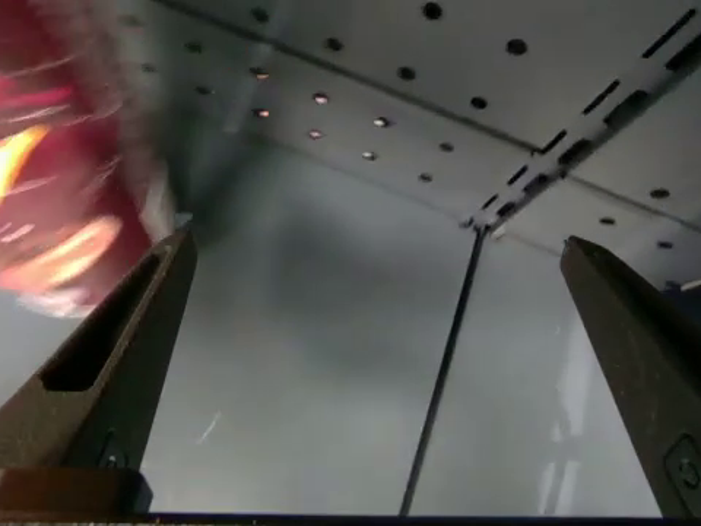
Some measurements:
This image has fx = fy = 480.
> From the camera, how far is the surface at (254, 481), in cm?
Maybe 17.3 cm.
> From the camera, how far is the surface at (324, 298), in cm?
Maybe 19.6 cm.
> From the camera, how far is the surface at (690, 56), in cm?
Maybe 11.4 cm.
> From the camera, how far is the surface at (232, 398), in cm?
Maybe 18.0 cm.
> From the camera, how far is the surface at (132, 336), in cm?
Maybe 8.6 cm.
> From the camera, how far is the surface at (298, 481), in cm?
Maybe 17.5 cm.
